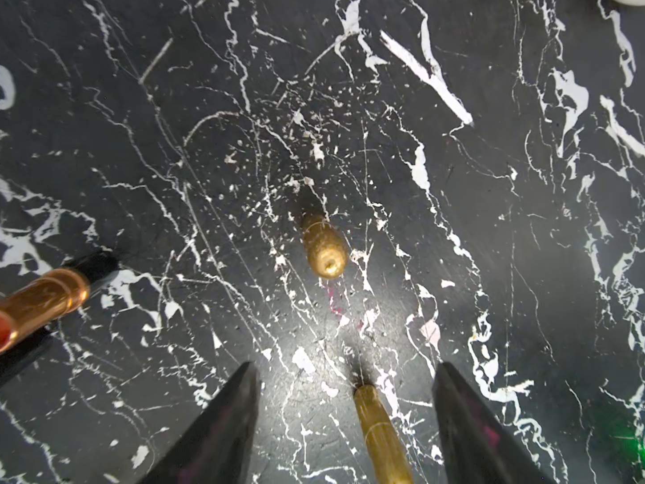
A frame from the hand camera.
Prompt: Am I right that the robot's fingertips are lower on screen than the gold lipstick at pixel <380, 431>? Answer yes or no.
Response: no

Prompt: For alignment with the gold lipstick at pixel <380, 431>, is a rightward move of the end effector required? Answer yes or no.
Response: yes

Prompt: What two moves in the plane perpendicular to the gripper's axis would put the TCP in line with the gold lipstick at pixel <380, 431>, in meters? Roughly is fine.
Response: right: 0.02 m, down: 0.10 m

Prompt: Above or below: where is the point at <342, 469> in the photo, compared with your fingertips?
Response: below

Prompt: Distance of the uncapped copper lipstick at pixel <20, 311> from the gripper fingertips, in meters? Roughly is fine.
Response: approx. 0.13 m

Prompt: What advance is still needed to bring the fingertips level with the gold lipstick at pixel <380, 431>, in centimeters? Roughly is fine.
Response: approx. 4 cm

